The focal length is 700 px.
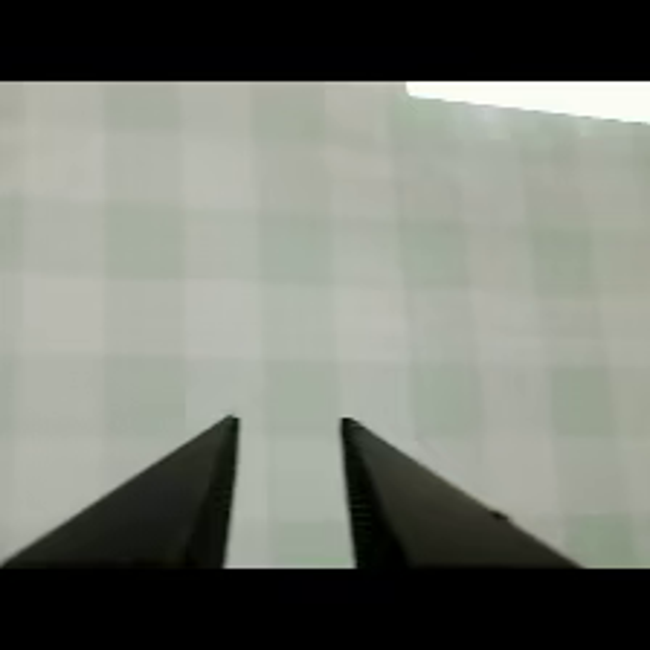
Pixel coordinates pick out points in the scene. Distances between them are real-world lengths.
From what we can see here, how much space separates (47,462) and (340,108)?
0.801 feet

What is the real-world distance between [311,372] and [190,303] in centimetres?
7.1

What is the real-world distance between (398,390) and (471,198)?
12.0 centimetres

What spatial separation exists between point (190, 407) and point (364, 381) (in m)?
0.09

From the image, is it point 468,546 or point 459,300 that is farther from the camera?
point 459,300

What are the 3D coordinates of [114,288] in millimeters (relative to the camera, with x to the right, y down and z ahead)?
(-93, -24, 346)

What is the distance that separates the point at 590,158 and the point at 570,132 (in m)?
0.02

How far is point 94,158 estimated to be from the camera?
0.36 meters

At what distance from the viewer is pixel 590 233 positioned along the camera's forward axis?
40.3 centimetres

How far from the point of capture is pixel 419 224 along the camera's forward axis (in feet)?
1.26

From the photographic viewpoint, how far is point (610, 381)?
383 mm

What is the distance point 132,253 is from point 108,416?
0.08 metres

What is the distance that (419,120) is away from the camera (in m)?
0.40

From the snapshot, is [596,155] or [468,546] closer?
[468,546]

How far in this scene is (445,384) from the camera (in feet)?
1.20

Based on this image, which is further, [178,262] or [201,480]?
[178,262]

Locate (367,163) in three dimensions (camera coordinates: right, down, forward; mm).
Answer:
(36, -96, 388)

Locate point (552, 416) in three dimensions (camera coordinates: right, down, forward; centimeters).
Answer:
(13.3, 4.3, 37.2)

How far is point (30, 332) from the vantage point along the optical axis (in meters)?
0.33

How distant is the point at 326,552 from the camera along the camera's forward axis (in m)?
0.34

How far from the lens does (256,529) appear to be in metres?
0.33
